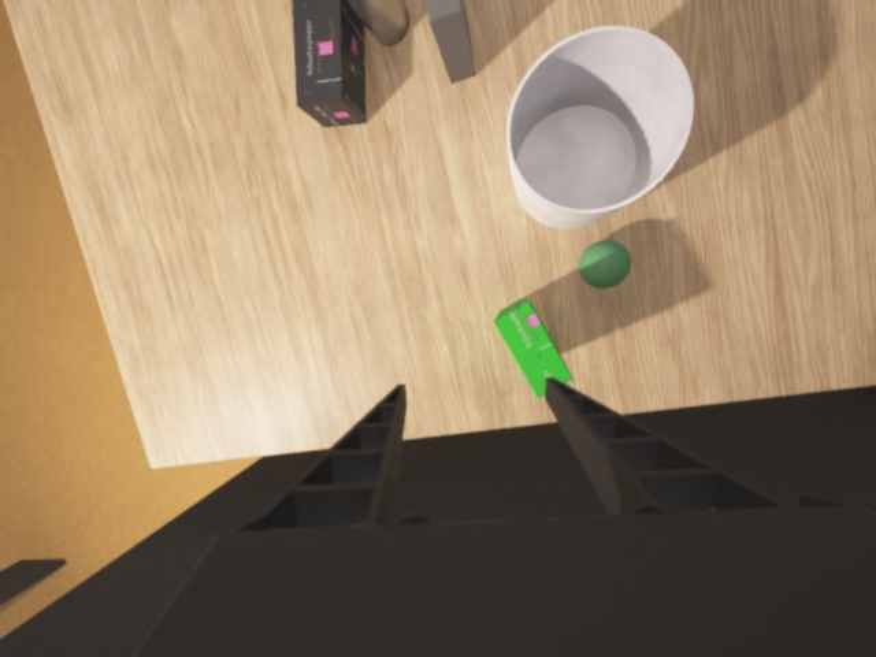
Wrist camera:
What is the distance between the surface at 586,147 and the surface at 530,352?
20.2cm
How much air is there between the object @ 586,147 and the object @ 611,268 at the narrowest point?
1.7cm
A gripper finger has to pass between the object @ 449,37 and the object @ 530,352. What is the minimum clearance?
21.6cm
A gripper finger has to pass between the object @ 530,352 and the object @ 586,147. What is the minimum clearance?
6.7cm
